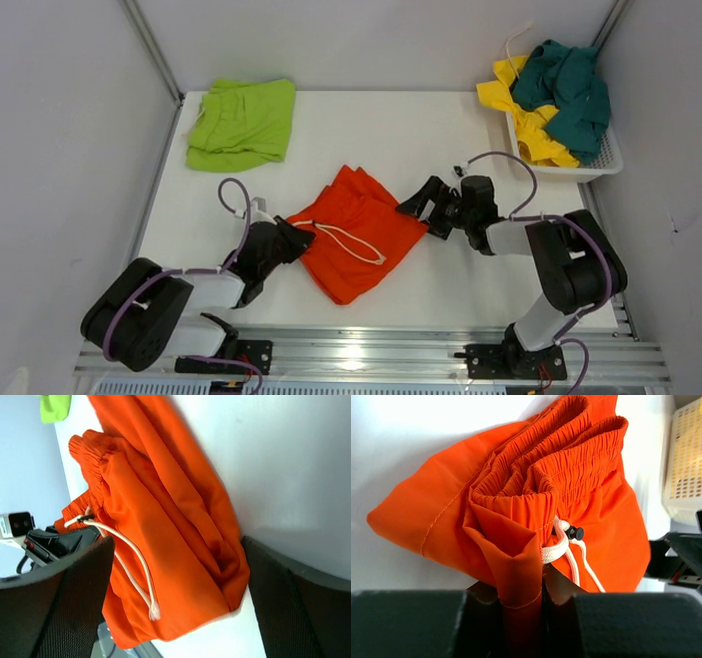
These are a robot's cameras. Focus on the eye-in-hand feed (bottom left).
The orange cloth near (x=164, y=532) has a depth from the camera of 16 cm.
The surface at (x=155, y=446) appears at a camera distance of 17 cm.
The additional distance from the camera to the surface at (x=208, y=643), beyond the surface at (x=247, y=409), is 10 cm.
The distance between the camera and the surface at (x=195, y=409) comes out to 17 cm.
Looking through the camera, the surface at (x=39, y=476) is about 68 cm away.
